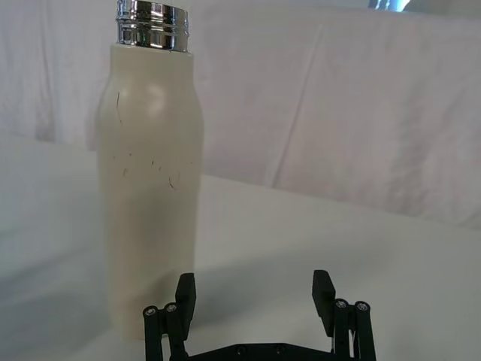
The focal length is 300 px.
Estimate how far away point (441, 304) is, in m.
0.301
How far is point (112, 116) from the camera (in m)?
0.158
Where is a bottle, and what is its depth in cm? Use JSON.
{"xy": [149, 116], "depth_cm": 15.8}
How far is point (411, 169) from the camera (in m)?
0.516
